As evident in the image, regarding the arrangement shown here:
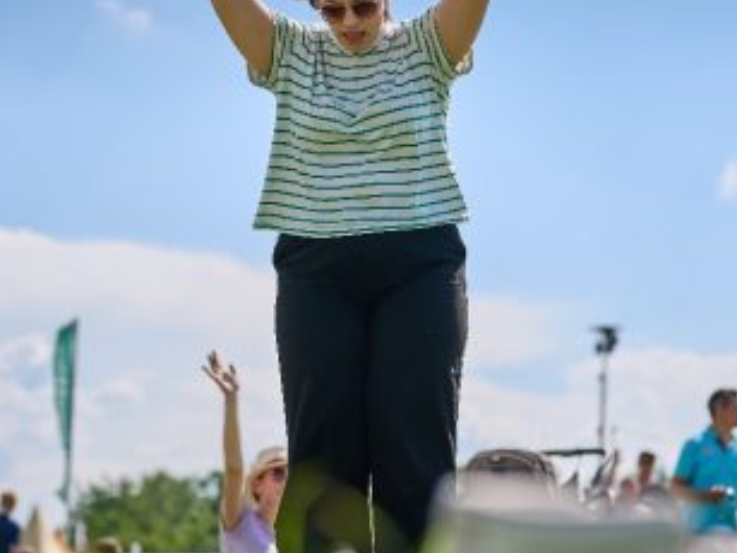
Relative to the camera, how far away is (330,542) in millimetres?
4831

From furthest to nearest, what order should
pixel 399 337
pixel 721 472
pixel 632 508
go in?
pixel 721 472, pixel 399 337, pixel 632 508

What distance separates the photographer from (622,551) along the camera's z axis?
2029mm

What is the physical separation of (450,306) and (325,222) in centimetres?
38

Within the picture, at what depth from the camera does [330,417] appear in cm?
485

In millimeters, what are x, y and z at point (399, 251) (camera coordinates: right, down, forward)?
(78, -63, 4812)

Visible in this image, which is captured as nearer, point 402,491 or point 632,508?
point 632,508

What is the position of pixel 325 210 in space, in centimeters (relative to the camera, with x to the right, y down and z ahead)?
(-11, -17, 487)

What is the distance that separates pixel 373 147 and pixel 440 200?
223 mm

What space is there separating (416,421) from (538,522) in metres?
2.76

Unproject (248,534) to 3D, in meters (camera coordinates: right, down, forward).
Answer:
(-0.42, 0.91, 6.84)

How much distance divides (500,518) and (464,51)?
121 inches

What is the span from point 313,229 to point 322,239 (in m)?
0.04

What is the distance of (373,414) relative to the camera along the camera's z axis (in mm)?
4858

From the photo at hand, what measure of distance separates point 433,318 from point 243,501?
230cm

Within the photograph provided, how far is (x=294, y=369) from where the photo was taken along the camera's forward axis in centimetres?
489

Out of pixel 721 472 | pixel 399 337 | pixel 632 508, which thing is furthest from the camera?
pixel 721 472

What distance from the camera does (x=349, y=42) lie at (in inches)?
196

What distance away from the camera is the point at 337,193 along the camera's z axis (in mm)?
4878

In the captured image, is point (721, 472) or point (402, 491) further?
point (721, 472)

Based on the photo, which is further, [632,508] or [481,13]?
[481,13]

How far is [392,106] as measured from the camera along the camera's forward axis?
4914mm

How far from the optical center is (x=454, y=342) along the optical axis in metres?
4.85
